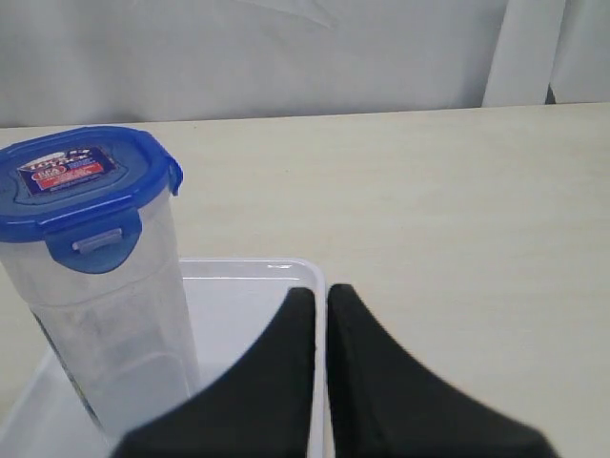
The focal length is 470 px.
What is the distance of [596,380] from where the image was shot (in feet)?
1.052

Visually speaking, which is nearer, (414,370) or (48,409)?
(414,370)

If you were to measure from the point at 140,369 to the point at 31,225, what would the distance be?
0.346ft

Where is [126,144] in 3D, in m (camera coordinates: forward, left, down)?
(0.219, 0.083, -0.031)

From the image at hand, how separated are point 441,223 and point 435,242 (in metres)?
0.034

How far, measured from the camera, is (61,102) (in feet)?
2.280

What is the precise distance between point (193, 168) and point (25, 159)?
376 mm

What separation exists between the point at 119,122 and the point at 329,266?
46.2 cm

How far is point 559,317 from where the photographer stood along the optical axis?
0.368 m

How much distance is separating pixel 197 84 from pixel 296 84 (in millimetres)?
146

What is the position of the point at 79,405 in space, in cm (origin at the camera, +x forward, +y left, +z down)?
(32.2, 15.2, 13.2)

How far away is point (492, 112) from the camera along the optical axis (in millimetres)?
710

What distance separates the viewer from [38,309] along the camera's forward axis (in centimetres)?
20.1

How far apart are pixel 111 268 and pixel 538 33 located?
0.669 metres

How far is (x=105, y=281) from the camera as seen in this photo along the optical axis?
0.643 ft

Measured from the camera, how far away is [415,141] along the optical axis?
63.0 centimetres

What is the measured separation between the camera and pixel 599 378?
0.322 m

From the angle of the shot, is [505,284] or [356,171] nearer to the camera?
[505,284]

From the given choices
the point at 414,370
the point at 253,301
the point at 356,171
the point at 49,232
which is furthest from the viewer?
the point at 356,171

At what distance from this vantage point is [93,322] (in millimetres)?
208

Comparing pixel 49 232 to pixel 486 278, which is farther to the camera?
pixel 486 278

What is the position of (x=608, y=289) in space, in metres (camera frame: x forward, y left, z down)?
(0.393, -0.252, 0.065)

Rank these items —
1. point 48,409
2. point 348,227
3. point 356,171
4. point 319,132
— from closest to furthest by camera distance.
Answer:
point 48,409
point 348,227
point 356,171
point 319,132
